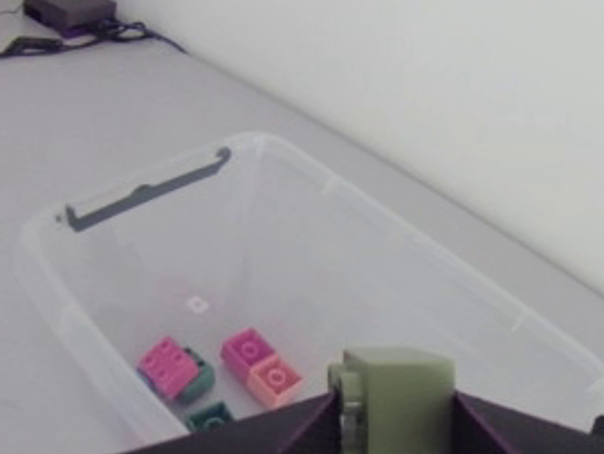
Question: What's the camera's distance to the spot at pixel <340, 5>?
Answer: 67.2 cm.

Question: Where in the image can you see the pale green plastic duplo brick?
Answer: <405, 414>

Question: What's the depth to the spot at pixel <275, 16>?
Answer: 74.9 cm.

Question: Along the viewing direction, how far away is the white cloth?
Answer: I can't see the white cloth here.

